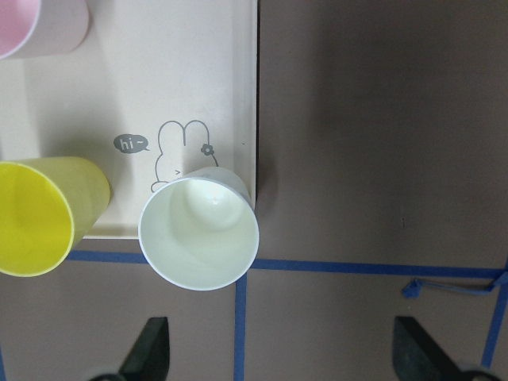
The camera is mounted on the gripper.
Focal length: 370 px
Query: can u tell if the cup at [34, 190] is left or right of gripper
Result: left
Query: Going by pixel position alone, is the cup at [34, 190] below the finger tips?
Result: no
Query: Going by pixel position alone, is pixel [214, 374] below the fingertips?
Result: yes
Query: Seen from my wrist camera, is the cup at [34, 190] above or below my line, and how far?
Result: 4.4 cm up
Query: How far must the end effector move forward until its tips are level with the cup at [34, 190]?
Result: 13.1 cm
